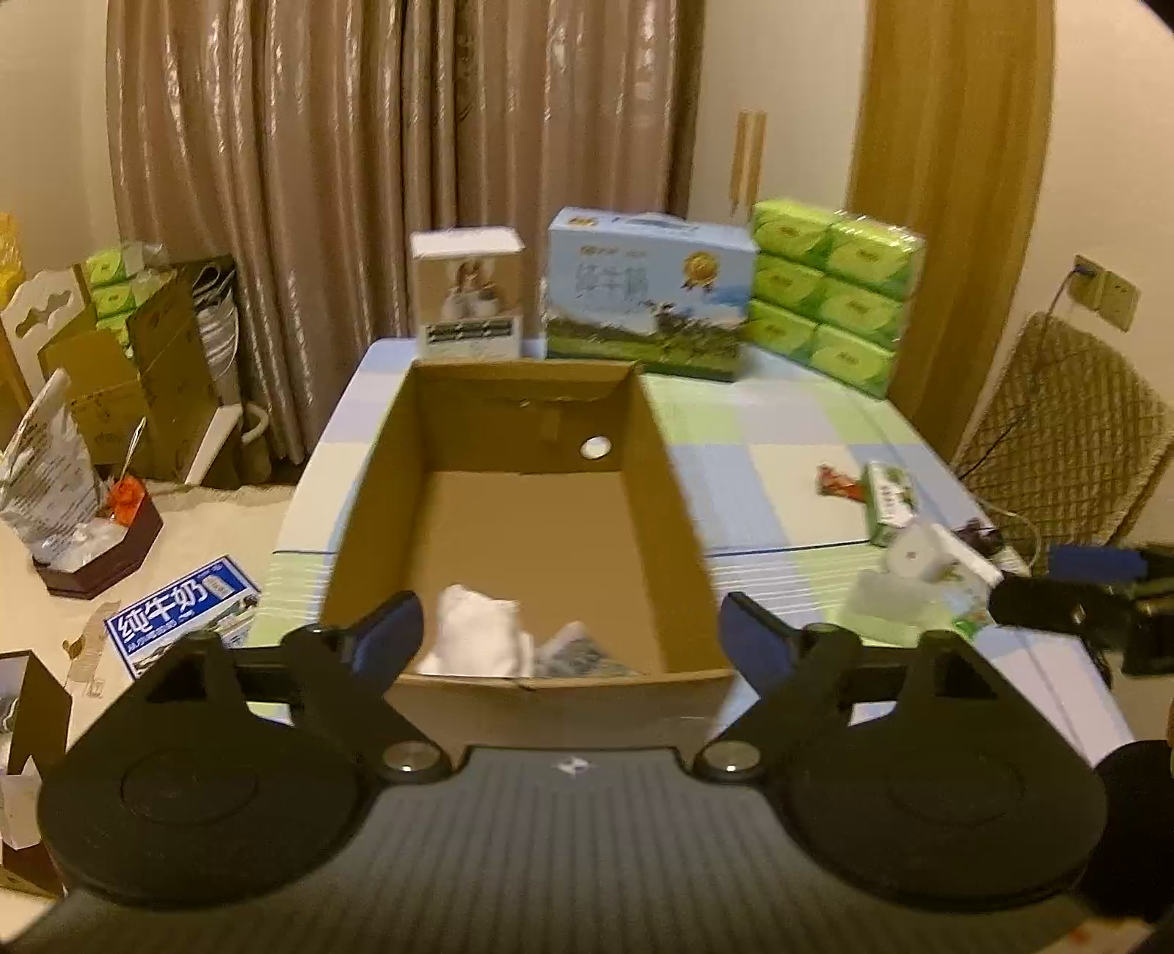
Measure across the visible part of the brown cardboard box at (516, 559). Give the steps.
True size ~ 22.0 cm
Edges: (337, 561), (702, 557)
Size in pixels = sqrt((702 - 337)**2 + (561 - 557)**2) = 365 px
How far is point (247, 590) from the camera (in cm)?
63.2
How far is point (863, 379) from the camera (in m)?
0.757
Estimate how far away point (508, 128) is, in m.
1.317
